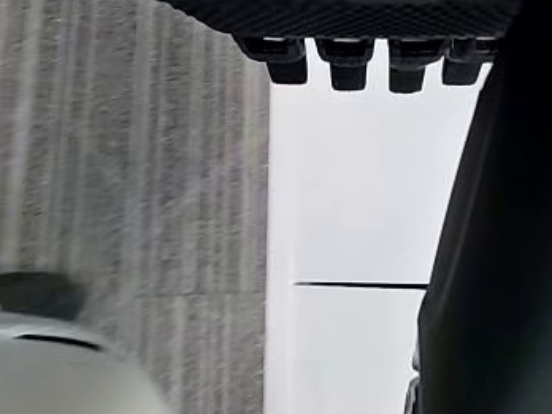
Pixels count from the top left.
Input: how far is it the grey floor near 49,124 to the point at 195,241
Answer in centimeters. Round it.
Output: About 21 centimeters.
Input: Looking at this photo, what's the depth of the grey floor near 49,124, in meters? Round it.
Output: About 0.58 meters.
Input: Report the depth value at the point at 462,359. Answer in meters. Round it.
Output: Somewhere near 0.05 meters.
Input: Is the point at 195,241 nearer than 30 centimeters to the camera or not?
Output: no
